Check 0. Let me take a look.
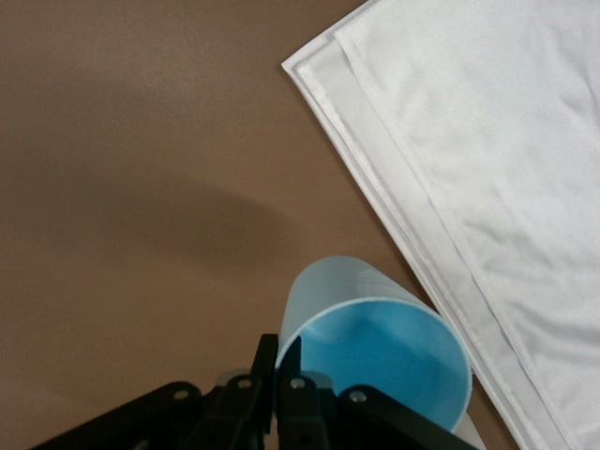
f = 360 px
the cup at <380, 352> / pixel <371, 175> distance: 5.9 inches
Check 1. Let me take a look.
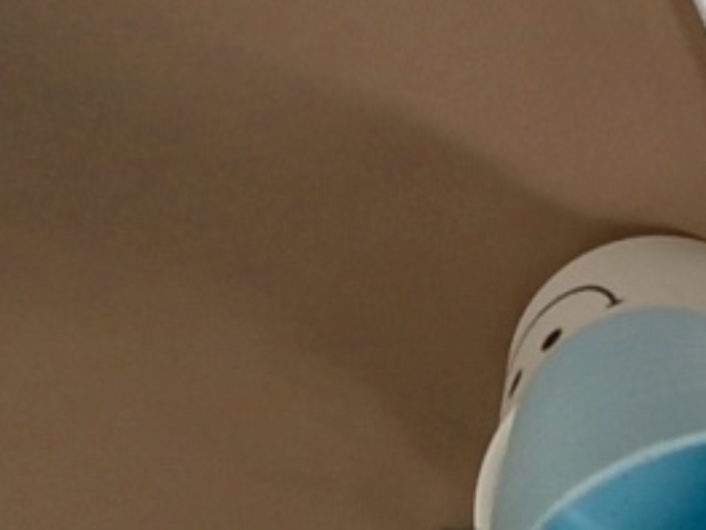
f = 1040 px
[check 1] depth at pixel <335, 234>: 11.9 inches
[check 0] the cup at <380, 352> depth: 8.1 inches
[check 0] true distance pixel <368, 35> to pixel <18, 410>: 19.0 inches
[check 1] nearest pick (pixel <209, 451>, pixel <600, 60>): pixel <600, 60>
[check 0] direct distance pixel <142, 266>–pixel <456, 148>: 11.4 inches
